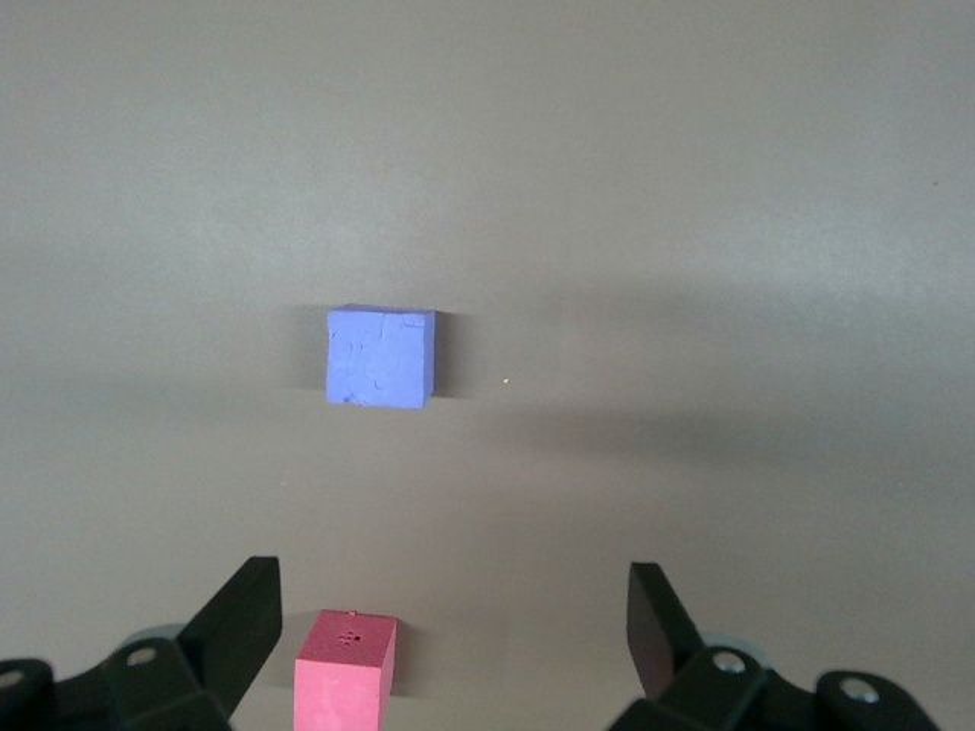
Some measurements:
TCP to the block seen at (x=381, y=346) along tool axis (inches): 8
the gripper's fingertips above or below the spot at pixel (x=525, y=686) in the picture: above
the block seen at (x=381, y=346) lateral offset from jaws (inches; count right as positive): -2
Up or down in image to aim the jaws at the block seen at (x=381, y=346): up
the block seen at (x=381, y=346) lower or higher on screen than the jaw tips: higher
